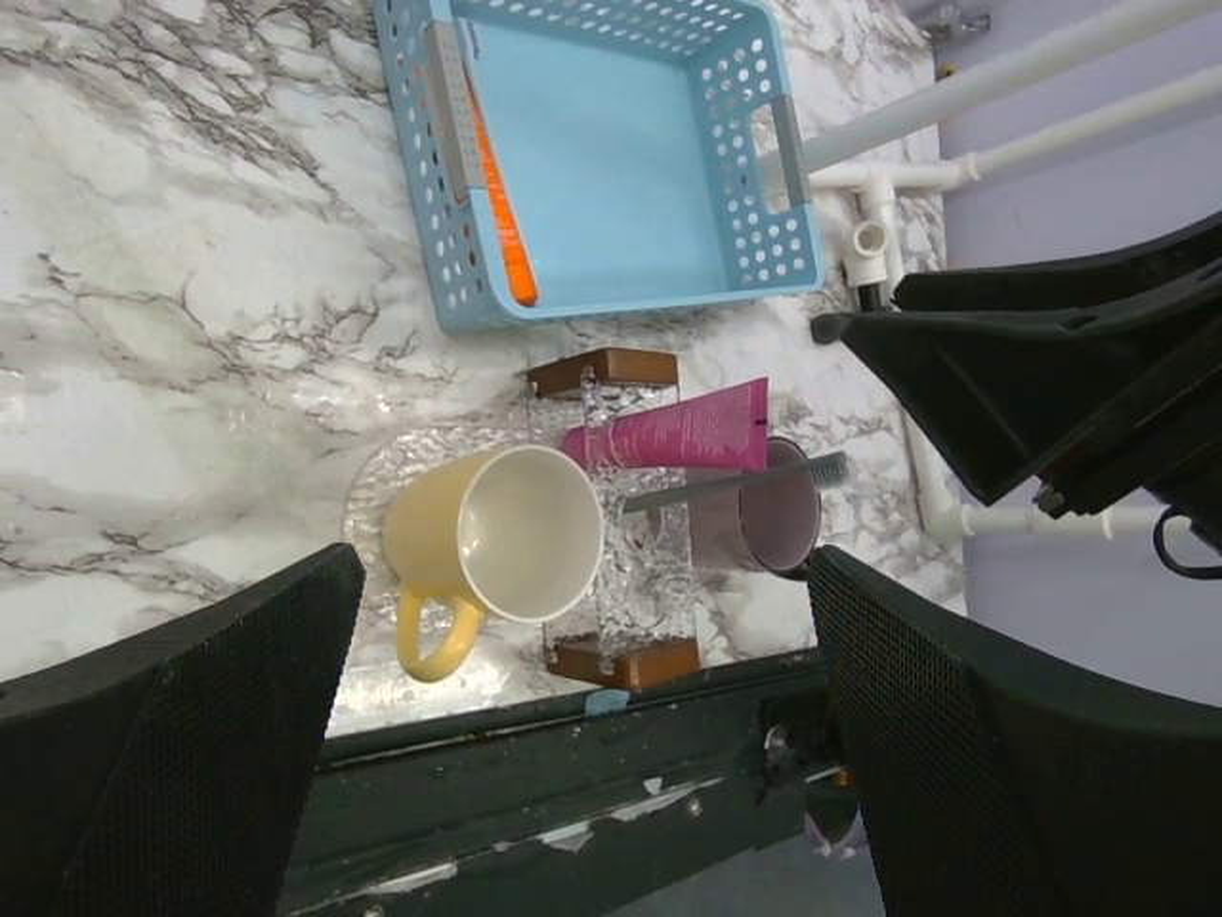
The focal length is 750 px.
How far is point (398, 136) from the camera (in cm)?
42.5
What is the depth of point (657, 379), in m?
0.442
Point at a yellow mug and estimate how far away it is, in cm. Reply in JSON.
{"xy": [493, 533], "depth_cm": 41.9}
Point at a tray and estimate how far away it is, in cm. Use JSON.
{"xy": [617, 104], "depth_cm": 54.2}
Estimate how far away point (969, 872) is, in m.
0.084
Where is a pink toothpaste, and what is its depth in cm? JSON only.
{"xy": [718, 428], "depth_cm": 38.1}
